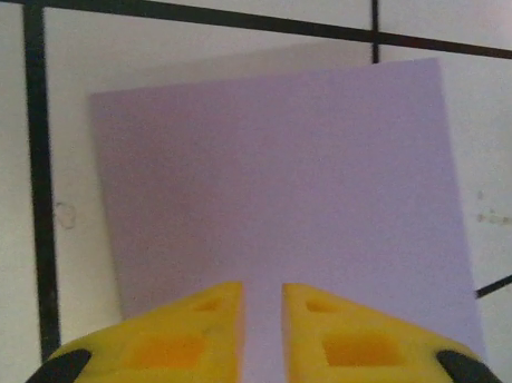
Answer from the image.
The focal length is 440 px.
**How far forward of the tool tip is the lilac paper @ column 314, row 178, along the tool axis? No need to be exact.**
0.04 m

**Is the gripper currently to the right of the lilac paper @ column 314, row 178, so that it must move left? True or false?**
False

